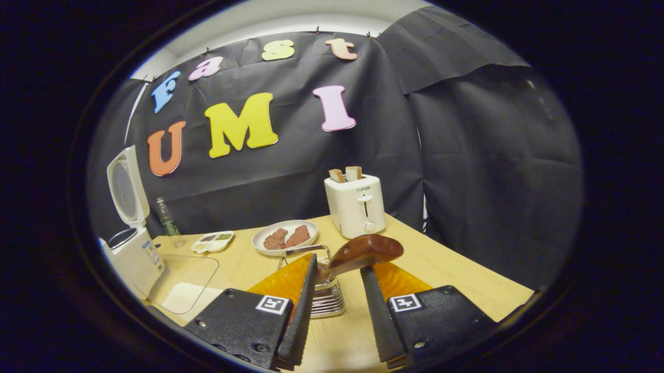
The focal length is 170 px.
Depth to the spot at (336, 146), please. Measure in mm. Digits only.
763
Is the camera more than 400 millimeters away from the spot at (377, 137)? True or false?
true
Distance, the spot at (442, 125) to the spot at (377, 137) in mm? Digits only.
349
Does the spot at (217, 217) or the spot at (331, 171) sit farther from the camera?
spot at (217, 217)
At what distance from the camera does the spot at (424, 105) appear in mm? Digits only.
673
